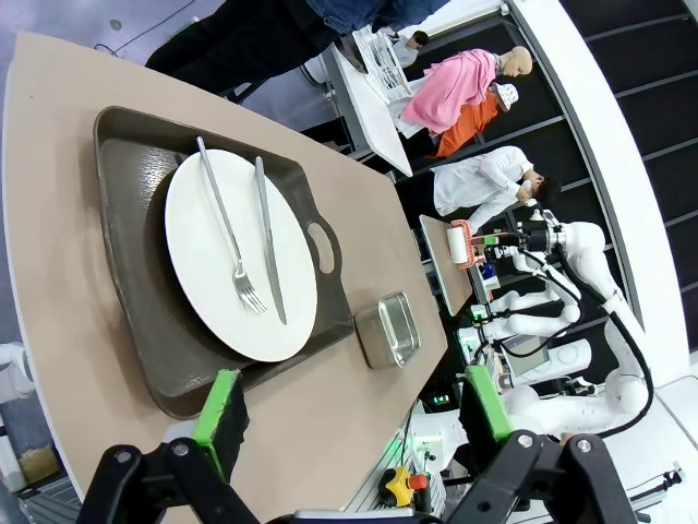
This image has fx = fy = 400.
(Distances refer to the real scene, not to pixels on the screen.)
### What's the as-the-crow-flies distance from the point at (410, 126) to the point at (602, 80)?
11.6 ft

### How far away from the viewer does the tray at (131, 317) sit?
1.0 ft

### What's the z-distance of the point at (589, 459) from the camera?
0.3 ft

### Distance of the point at (622, 212) from the lens?
12.6 ft

